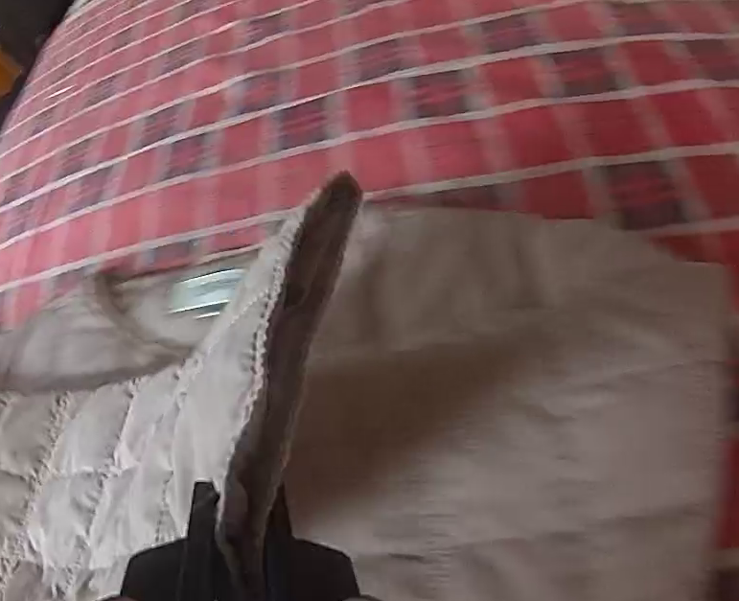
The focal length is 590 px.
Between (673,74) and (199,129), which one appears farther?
(199,129)

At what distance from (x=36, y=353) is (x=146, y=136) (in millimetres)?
219

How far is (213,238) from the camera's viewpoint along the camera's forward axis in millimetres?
383

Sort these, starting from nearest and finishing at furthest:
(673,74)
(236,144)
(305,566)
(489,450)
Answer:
(305,566), (489,450), (673,74), (236,144)

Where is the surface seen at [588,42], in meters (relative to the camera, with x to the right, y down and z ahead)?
(0.155, -0.171, 0.350)

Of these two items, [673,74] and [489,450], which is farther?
[673,74]

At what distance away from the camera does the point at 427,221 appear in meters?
0.310

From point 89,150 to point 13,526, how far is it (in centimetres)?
36.6

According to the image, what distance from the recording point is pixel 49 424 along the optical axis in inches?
11.77

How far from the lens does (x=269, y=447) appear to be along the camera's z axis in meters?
0.111

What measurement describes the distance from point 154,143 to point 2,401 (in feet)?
0.827

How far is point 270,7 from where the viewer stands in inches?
19.88

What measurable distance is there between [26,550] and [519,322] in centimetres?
27.8

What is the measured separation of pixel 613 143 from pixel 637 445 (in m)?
0.187

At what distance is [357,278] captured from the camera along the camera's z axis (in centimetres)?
30.5

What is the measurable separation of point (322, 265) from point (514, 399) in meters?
0.131

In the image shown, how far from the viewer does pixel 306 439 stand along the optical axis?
0.841ft

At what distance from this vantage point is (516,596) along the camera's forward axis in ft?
0.639

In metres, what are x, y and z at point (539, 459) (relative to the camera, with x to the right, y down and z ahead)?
(0.068, 0.059, 0.216)

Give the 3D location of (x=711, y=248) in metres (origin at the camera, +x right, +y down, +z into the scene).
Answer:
(0.181, -0.030, 0.269)

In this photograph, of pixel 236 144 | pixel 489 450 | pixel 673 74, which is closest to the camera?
pixel 489 450

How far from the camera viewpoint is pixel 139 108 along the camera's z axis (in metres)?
0.501

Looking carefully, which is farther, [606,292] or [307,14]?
[307,14]
